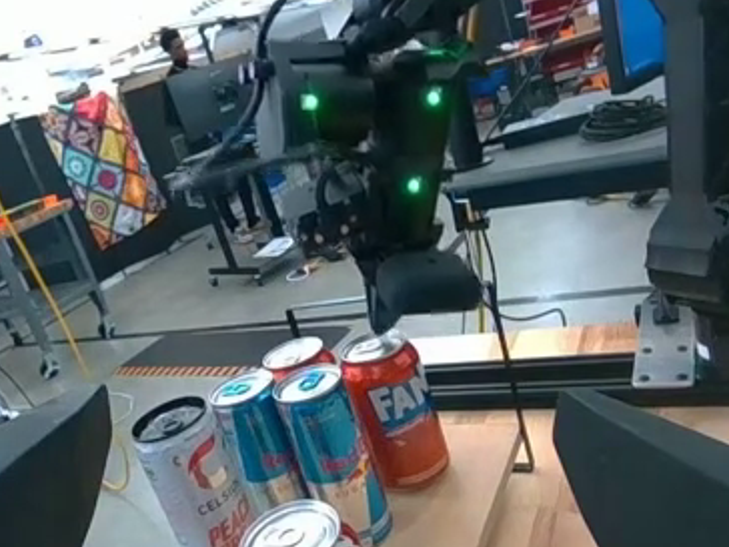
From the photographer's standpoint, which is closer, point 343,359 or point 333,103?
point 333,103

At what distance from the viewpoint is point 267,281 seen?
4450mm

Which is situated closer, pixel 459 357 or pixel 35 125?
pixel 459 357

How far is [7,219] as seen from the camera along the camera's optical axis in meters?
3.78

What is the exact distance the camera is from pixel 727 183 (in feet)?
1.84

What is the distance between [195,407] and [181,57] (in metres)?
5.42

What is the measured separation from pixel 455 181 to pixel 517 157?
0.11 metres

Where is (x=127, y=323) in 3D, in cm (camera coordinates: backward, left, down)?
(-450.3, 171.7, 36.0)

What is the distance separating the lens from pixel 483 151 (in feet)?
4.02

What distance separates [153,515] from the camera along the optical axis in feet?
7.19

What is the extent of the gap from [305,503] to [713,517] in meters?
0.29

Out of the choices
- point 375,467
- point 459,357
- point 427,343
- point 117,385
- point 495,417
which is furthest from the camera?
point 117,385

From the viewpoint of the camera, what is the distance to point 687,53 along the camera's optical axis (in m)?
0.54

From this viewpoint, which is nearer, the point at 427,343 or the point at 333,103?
the point at 333,103

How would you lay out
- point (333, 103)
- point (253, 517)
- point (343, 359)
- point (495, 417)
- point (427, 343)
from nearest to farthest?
point (333, 103)
point (253, 517)
point (343, 359)
point (495, 417)
point (427, 343)

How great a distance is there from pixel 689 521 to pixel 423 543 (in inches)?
16.68

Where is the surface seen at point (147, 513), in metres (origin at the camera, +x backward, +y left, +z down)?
(-2.216, 0.781, 0.865)

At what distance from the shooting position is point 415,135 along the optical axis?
0.43 metres

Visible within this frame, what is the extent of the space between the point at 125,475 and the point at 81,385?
130.9cm

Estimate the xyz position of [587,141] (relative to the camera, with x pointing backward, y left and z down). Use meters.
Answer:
(-1.079, -0.344, -0.206)

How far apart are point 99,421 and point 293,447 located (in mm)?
385

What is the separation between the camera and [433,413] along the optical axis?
21.09 inches

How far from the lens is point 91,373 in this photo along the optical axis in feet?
12.26
